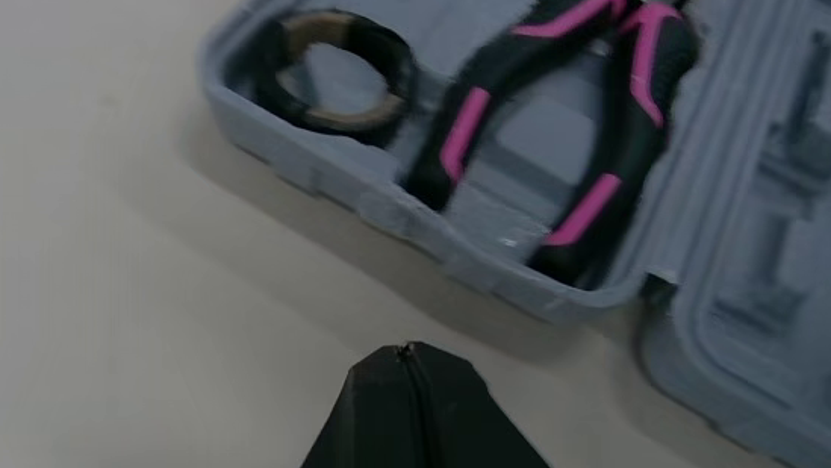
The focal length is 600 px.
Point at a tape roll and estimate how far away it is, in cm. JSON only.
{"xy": [288, 37], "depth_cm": 15.8}
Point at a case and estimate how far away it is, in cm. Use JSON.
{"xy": [731, 246], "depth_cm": 14.5}
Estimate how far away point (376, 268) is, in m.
0.144
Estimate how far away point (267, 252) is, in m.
0.142
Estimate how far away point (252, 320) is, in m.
0.134
